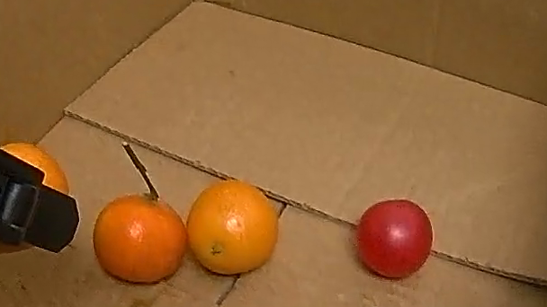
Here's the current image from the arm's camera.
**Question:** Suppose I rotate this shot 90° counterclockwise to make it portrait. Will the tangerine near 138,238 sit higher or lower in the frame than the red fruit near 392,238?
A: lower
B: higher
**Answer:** A

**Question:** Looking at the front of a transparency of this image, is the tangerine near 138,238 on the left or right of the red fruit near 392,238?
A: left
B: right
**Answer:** A

